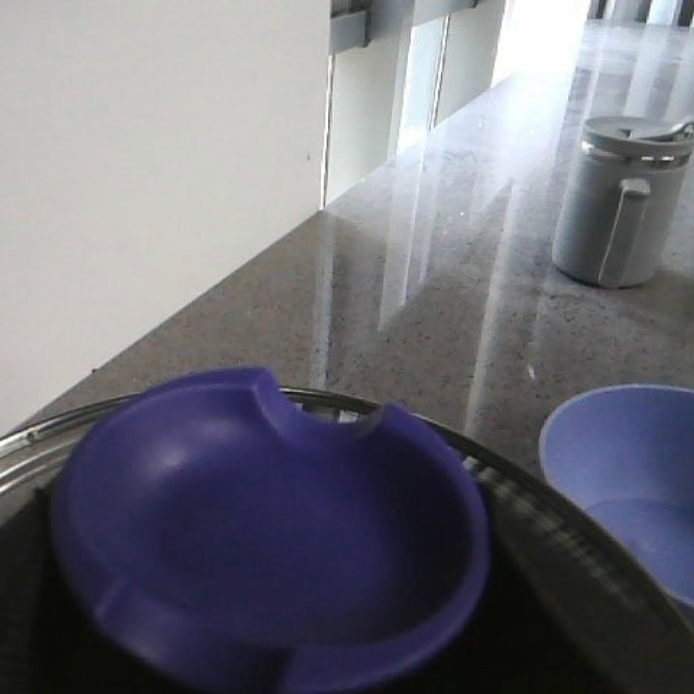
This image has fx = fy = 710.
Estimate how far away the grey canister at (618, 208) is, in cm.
57.8
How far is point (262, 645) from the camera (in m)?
0.08
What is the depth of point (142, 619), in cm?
8.1
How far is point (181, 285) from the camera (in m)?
0.54
